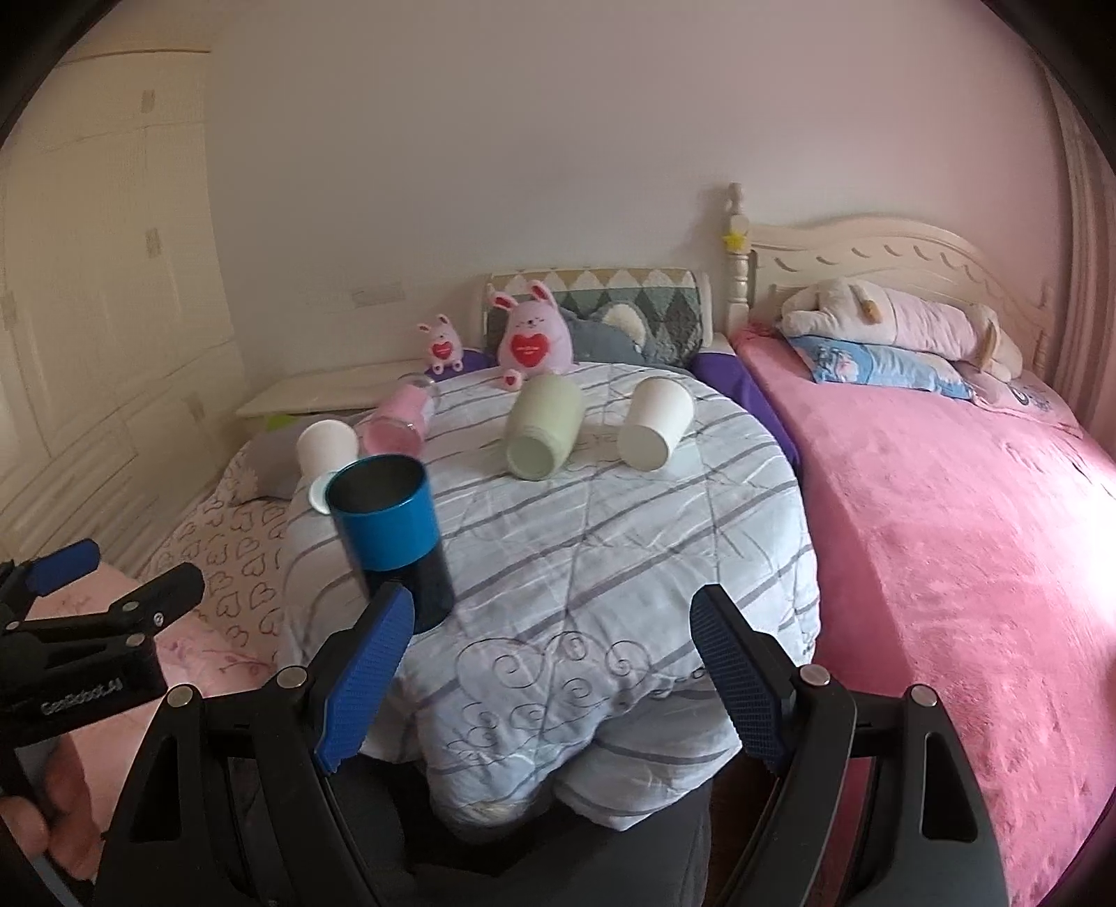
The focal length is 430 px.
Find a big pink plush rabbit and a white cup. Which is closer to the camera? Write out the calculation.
Big pink plush rabbit: at (536, 345), depth ~ 60.5 cm
White cup: at (660, 414), depth ~ 39.8 cm
Compare the depths: 39.8 < 60.5
Answer: white cup
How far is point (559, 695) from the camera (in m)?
0.257
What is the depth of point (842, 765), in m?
0.049
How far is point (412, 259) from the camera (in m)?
1.397
